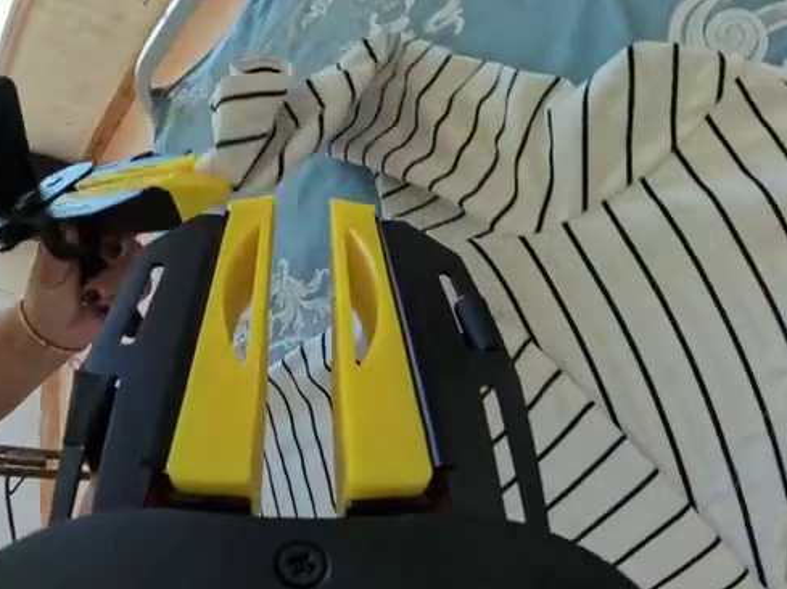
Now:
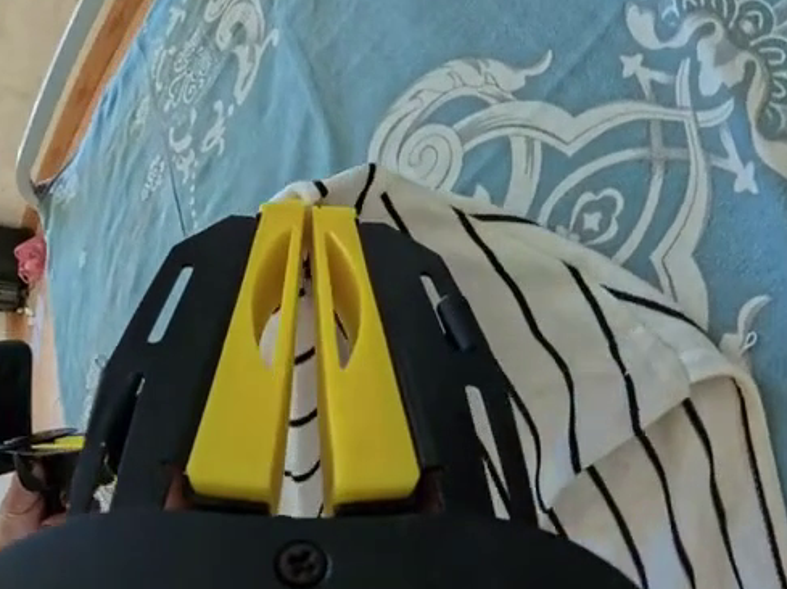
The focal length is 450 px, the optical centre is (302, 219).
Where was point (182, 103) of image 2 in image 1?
out of view
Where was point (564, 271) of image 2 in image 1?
out of view
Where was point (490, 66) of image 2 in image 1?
out of view
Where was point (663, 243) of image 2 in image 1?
out of view
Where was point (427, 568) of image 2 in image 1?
on the gripper
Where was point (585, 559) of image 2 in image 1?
on the gripper
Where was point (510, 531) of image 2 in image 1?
on the gripper
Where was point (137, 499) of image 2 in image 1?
on the gripper
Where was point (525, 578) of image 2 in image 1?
on the gripper
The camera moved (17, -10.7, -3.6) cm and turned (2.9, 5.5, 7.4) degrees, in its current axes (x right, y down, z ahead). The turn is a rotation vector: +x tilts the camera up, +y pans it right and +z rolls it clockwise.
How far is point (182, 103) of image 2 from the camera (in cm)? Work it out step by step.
In image 1: out of view, so can't triangulate
Estimated depth: about 53.1 cm
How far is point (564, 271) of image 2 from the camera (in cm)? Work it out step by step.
In image 1: out of view, so can't triangulate
Estimated depth: about 18.4 cm
